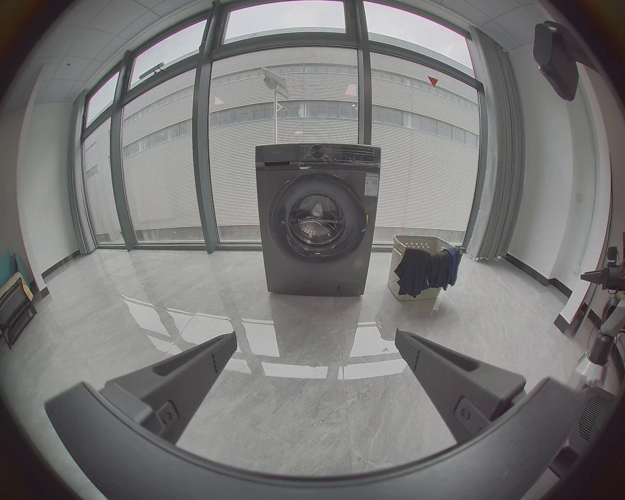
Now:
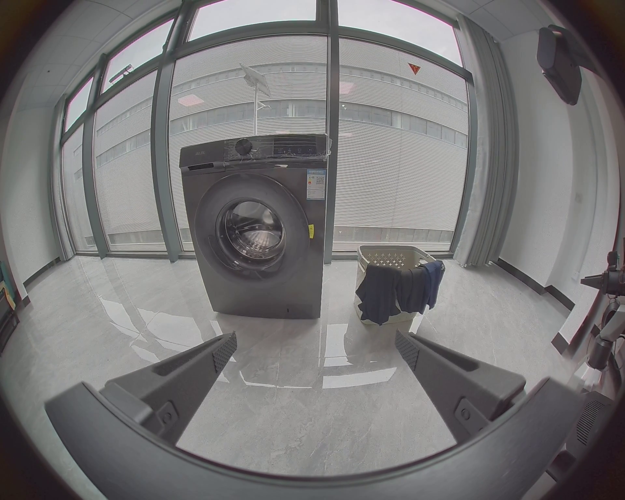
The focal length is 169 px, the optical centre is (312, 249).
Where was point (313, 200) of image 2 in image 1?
[369, 196]
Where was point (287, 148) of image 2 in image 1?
[352, 156]
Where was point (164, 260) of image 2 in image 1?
[200, 251]
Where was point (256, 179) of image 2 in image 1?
[326, 178]
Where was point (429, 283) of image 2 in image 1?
[451, 264]
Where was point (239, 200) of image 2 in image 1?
[309, 193]
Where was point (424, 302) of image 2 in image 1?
[448, 280]
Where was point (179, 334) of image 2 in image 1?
[238, 313]
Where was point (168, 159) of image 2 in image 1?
[208, 156]
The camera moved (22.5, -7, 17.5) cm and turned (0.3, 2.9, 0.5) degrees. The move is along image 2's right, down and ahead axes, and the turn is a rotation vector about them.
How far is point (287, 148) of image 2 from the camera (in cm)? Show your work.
Same point in image 1: (352, 156)
Lens distortion: too large to triangulate
Depth ~ 52.4 cm
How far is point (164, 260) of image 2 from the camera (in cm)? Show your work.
Same point in image 1: (200, 251)
Lens distortion: too large to triangulate
Depth ~ 140.7 cm
